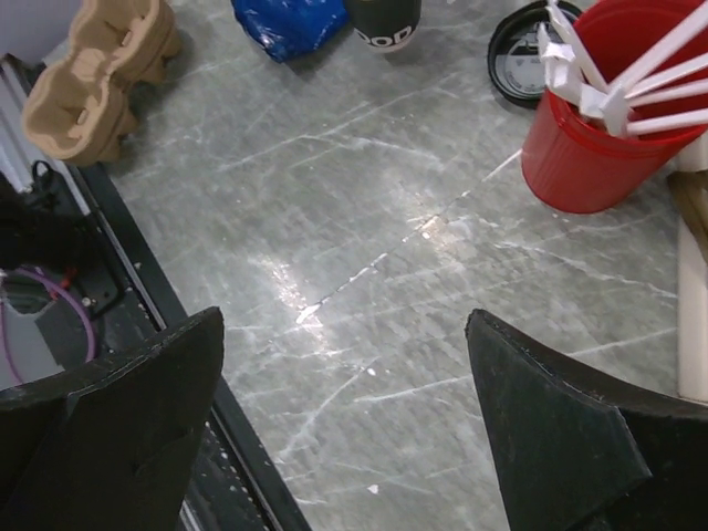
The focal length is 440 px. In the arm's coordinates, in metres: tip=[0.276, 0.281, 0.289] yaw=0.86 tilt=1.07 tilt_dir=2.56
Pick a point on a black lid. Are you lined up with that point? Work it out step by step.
Black lid: at (514, 66)
Going straight down, the gripper lands at: (427, 334)
Error right in the picture: about 0.093 m
Error up in the picture: about 0.255 m
Picture right, in the arm's axes = (cos(yaw), sin(yaw)) = (cos(0.86), sin(0.86)) = (0.652, 0.758)
Picture up, in the arm's axes = (-sin(yaw), cos(yaw)) = (-0.758, 0.652)
Move = error right * picture right + error up * picture up = 0.093 * (0.652, 0.758) + 0.255 * (-0.758, 0.652) = (-0.133, 0.237) m
New position = tip + move = (0.276, 0.281) + (-0.133, 0.237) = (0.143, 0.518) m
Distance to move = sqrt((-0.133)^2 + 0.237^2) = 0.272 m
Lined up (within 0.02 m)? 0.272 >= 0.02, so no
